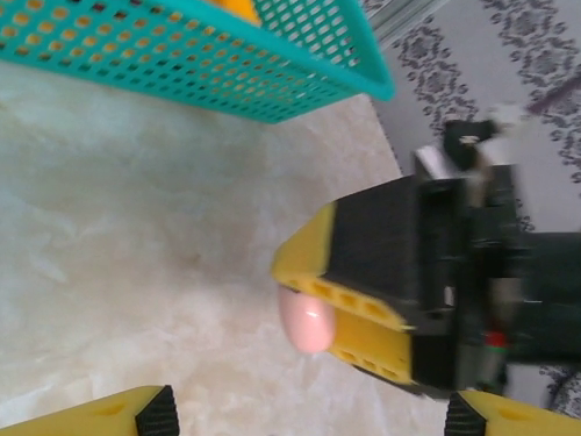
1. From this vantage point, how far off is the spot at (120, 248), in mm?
It's about 253 mm away.
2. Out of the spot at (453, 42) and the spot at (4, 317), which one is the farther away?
My answer is the spot at (453, 42).
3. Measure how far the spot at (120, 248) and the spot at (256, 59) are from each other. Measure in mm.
Close to 138 mm.
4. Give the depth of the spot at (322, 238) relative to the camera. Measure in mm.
It's 177 mm away.
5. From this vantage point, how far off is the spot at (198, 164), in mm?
The camera is 327 mm from the spot at (198, 164).
